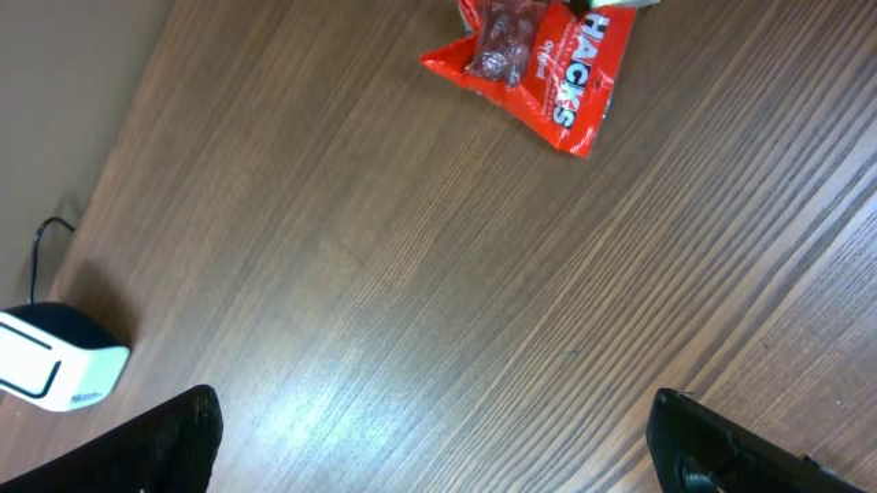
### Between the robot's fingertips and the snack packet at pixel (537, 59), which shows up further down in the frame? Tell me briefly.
In the frame, the robot's fingertips appear further down.

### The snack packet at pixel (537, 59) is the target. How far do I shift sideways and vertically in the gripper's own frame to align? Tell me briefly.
You'd move 3.1 inches right and 2.3 inches up.

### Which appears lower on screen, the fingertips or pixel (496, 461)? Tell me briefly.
Pixel (496, 461) is lower in the photo.

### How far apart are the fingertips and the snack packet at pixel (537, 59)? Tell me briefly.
12.8 inches away.

